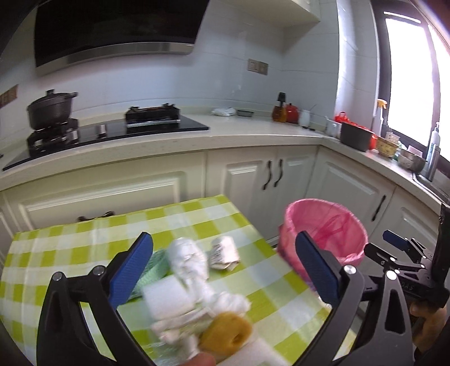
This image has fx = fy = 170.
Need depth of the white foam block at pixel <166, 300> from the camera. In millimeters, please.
The camera is 209 millimeters from the white foam block at pixel <166, 300>.
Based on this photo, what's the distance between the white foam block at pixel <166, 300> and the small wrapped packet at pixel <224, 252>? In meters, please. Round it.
Somewhere around 0.14 meters.
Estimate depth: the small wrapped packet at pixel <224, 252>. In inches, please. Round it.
Around 12 inches.
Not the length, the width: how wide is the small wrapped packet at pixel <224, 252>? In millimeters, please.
I'd put it at 56 millimeters.
